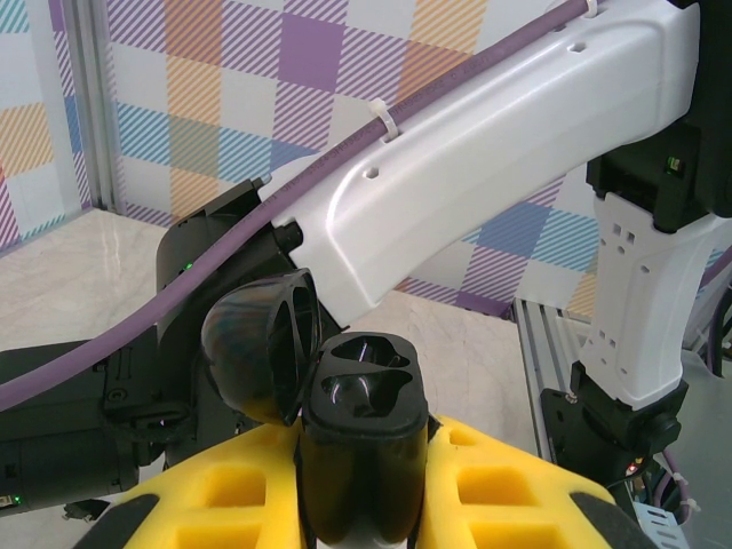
From this vantage point, how far off is the spot at (556, 343)? No need to be exact. It's 66 centimeters away.
need distance the charging case at (364, 402) to the spot at (530, 498)
No need to be exact. The distance is about 3 centimeters.
How far apart are the spot at (378, 87) and the spot at (347, 172) in real space, point to point? No need to be exact. Somewhere around 52 centimeters.
Depth of the charging case at (364, 402) from the viewer? No need to be exact. Roughly 9 centimeters from the viewpoint.
Using depth, how far is the spot at (564, 413) from the spot at (556, 343)? No need to be exact. The distance is about 16 centimeters.
How far does the spot at (378, 87) lie from the point of view of this shot? No need to be exact. Roughly 64 centimeters from the viewpoint.
